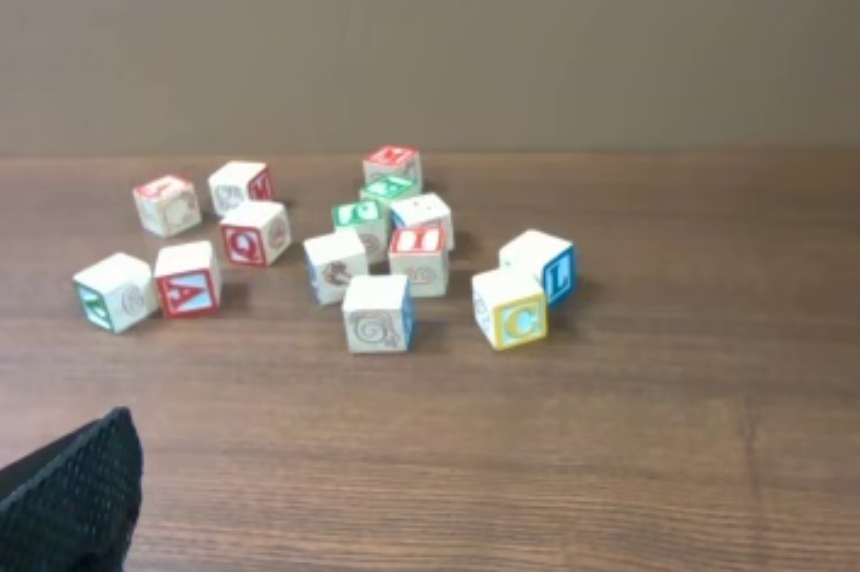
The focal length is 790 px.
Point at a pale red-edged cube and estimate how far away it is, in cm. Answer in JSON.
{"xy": [254, 225], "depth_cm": 48.7}
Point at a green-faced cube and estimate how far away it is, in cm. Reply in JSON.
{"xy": [359, 217], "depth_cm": 48.5}
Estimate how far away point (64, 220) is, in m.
0.57
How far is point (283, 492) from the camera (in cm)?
33.0
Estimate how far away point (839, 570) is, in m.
0.28
